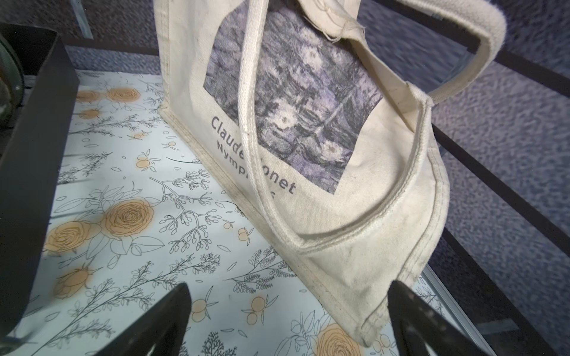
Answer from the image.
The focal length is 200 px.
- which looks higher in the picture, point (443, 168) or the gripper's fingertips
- point (443, 168)
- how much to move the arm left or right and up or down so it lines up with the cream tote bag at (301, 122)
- right: 1.2 centimetres; up: 4.7 centimetres
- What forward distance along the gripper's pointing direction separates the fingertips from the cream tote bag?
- 13.6 centimetres
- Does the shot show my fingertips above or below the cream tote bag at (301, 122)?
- below
